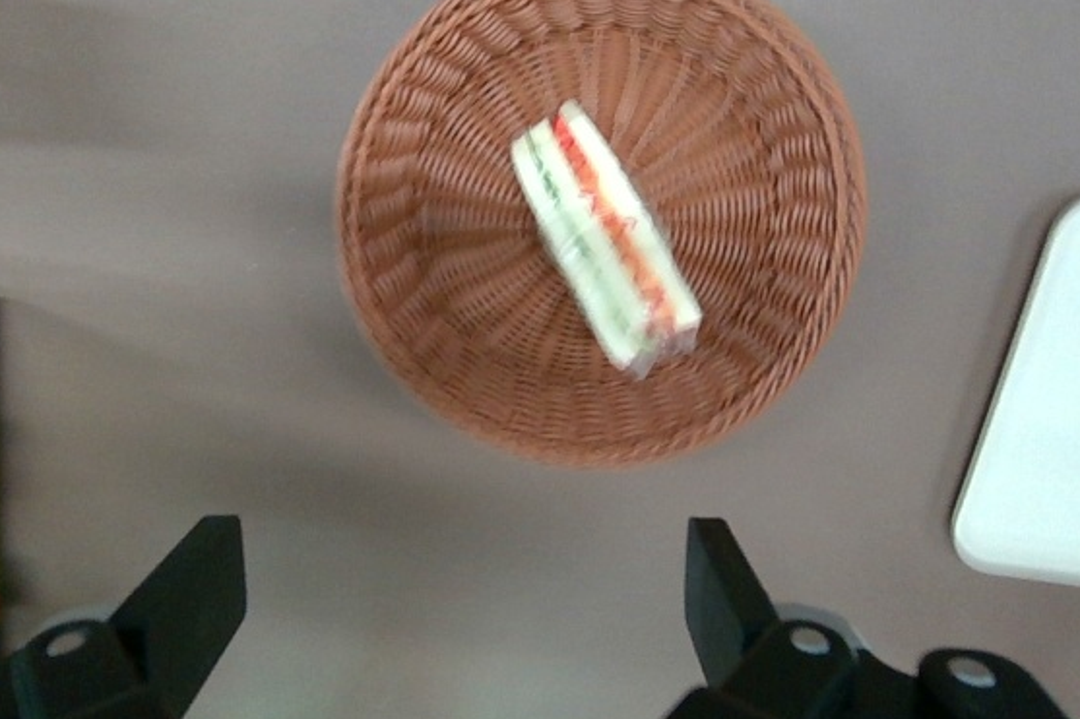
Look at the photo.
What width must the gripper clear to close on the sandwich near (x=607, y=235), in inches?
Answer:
2.1
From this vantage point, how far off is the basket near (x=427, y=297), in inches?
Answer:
18.5
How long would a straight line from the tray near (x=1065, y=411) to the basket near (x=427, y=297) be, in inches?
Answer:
16.8
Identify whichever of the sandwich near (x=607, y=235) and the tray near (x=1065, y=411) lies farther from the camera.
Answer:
tray
